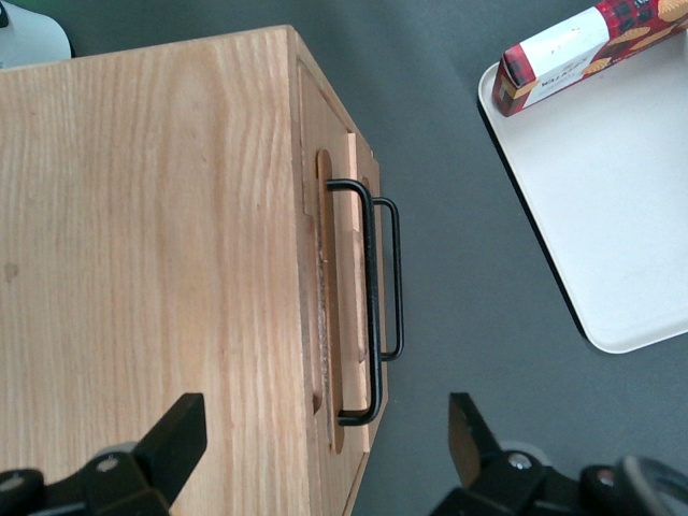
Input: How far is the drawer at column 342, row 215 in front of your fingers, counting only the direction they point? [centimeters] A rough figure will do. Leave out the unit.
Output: 18
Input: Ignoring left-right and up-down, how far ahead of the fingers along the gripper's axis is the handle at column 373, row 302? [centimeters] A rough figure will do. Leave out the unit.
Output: 13
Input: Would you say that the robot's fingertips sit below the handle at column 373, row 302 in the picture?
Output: yes
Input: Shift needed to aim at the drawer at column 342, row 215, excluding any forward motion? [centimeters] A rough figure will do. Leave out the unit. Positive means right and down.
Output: (+0, -6)
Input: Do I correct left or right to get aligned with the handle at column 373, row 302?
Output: right
